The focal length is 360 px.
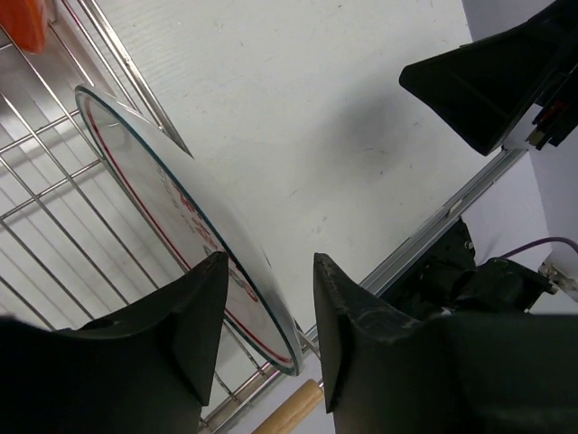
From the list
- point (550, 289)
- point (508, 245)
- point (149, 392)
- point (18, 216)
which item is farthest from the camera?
point (508, 245)

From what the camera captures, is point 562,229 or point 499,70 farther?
point 562,229

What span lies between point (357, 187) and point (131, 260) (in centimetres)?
26.7

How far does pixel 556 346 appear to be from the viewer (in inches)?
1.28

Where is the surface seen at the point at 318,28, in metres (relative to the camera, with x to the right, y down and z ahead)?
(0.039, -0.204, 0.375)

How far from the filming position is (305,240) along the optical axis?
0.41 metres

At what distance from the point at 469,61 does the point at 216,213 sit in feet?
0.56

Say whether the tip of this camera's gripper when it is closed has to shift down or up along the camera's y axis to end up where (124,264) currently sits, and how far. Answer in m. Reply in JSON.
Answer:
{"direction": "down", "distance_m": 0.022}

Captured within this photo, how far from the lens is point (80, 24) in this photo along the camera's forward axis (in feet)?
0.91

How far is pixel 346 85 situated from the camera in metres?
0.40

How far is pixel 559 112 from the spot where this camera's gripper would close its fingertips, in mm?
183

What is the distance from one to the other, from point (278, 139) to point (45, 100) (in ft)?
0.68

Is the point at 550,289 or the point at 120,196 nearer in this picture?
the point at 120,196

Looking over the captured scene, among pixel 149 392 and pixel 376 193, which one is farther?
pixel 376 193

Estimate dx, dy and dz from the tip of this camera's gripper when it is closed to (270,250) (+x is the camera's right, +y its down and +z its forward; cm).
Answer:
(-0.8, 1.6, 24.3)

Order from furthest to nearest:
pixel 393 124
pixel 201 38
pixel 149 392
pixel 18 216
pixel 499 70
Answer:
pixel 393 124 → pixel 201 38 → pixel 18 216 → pixel 499 70 → pixel 149 392

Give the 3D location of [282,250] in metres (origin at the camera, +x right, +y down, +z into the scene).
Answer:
(0.000, 0.034, 0.399)

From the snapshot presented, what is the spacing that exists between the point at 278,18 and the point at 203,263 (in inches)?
12.52

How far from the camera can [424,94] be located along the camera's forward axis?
0.23m

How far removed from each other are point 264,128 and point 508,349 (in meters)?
0.35

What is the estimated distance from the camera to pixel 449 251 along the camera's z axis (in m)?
0.52

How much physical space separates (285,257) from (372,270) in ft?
0.45

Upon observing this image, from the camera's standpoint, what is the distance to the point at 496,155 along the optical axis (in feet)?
1.83

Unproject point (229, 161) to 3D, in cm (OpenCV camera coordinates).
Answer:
(-5.2, -5.9, 35.4)

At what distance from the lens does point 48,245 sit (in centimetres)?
28.1

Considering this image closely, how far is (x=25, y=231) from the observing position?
10.72 inches

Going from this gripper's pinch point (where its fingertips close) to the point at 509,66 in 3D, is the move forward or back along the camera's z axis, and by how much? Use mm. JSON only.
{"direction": "forward", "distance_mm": 34}
